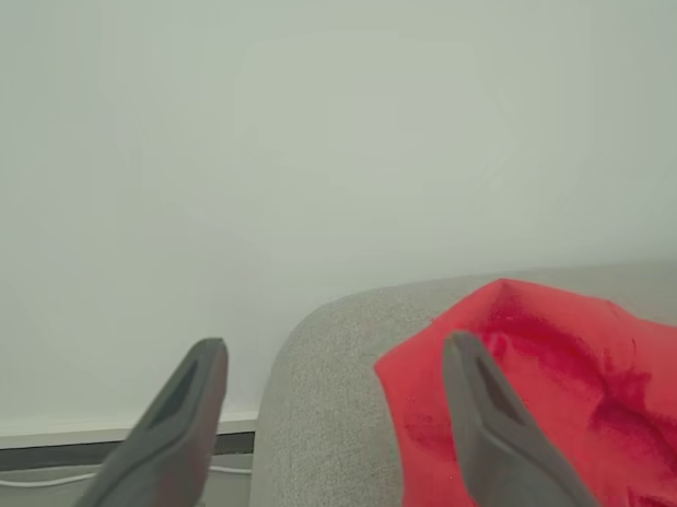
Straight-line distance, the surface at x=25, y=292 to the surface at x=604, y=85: 62.3 centimeters.
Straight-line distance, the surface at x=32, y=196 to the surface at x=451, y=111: 40.8 centimeters.
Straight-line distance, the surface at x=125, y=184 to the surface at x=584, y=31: 43.9 centimeters.
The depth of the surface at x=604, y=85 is 50.0 centimeters.
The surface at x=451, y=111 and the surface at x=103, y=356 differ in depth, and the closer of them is the surface at x=451, y=111.
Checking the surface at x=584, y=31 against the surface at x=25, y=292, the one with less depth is the surface at x=584, y=31.
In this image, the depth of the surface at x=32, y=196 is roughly 51.3 centimeters.
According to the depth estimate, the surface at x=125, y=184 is 51.5 centimeters from the camera.
